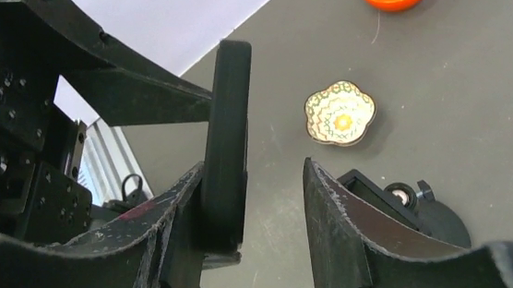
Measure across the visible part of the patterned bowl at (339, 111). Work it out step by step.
True size ≈ 9.7 cm
Opposite edges: (305, 113), (375, 113)
Apparent size = 375 - 305 = 70 px
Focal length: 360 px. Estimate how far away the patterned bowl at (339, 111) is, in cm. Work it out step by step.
Distance = focal length × true size / apparent size = 360 × 9.7 / 70 = 49.9 cm
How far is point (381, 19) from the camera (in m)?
0.586
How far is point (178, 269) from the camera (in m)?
0.088
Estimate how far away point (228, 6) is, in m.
0.720
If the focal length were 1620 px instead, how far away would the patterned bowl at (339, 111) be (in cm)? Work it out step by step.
Distance = focal length × true size / apparent size = 1620 × 9.7 / 70 = 224.5 cm
